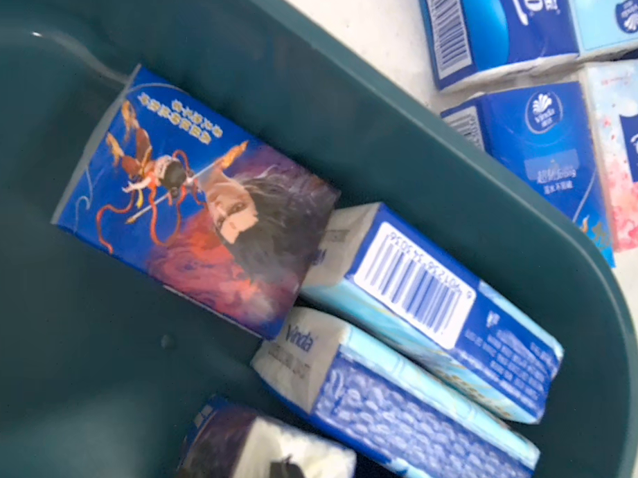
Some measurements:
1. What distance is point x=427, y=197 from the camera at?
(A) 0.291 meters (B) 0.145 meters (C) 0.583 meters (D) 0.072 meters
(B) 0.145 meters
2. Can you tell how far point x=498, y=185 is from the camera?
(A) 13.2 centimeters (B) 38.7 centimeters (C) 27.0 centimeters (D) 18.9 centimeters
(A) 13.2 centimeters
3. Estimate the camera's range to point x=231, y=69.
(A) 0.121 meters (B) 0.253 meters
(A) 0.121 meters
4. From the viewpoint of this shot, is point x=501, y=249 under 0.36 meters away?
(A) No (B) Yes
(B) Yes
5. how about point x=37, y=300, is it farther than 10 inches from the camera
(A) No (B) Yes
(A) No
